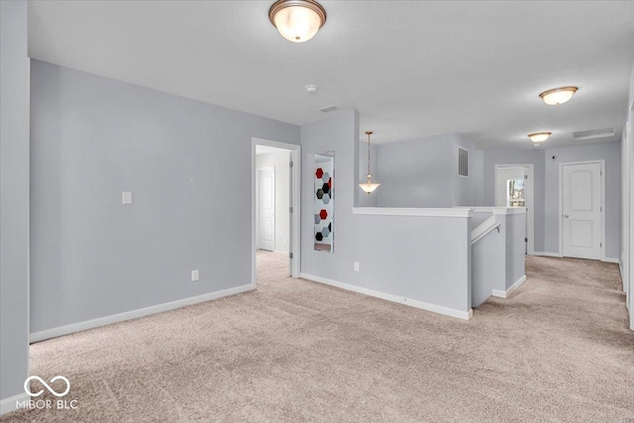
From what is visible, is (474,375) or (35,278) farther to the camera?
(35,278)

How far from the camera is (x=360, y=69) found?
122 inches

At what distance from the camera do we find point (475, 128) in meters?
5.53

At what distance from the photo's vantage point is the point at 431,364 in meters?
2.43

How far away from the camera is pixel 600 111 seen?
4.44 metres

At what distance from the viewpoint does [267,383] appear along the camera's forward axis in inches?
85.5

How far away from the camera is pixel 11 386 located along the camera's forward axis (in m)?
1.89

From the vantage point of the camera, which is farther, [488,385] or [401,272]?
[401,272]

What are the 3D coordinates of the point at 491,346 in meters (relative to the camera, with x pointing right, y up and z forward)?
(1.49, -1.15, 2.74)

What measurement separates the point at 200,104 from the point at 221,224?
1.51m

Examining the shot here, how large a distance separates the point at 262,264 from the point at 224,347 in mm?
3631

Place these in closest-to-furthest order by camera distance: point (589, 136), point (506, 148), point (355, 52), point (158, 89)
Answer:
1. point (355, 52)
2. point (158, 89)
3. point (589, 136)
4. point (506, 148)

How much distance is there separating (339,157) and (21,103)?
346cm

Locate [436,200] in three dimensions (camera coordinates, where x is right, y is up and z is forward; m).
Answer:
(2.33, 0.21, 6.27)

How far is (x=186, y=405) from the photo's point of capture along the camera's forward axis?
1942mm

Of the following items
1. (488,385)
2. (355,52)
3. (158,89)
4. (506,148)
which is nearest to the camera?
(488,385)

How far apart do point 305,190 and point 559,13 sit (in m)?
3.63

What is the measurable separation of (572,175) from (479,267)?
5.20 meters

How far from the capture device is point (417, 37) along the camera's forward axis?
248 cm

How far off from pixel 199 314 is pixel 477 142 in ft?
20.3

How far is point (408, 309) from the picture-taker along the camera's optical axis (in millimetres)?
3703

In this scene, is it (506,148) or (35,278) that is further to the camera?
(506,148)

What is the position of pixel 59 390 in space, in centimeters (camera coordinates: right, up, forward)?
(-168, -117, 210)
